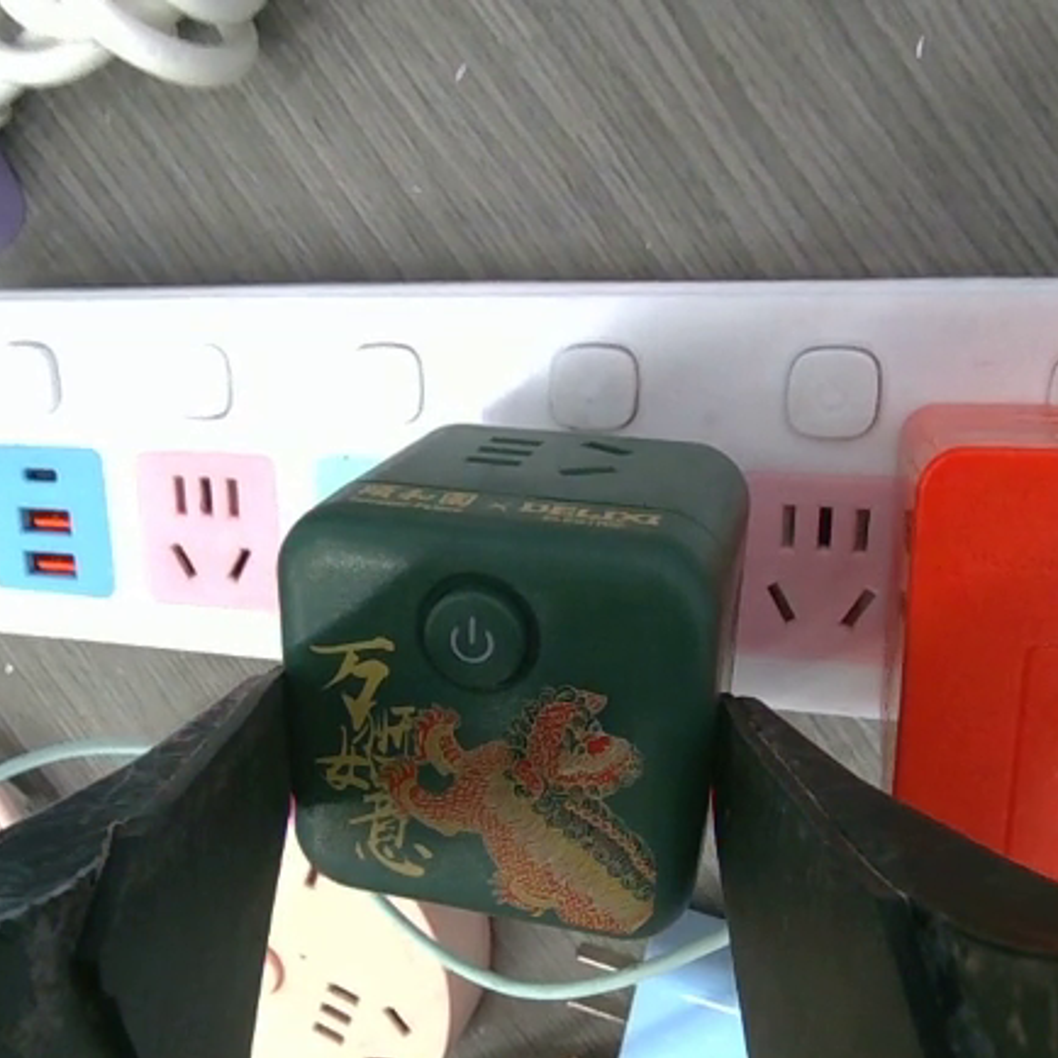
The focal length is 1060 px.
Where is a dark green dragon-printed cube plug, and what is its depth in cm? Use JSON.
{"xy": [510, 574], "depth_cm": 12.6}
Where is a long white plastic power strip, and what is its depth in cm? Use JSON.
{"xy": [783, 371], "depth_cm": 18.3}
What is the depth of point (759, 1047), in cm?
11.0
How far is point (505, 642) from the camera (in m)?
0.126
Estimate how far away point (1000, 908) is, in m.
0.072
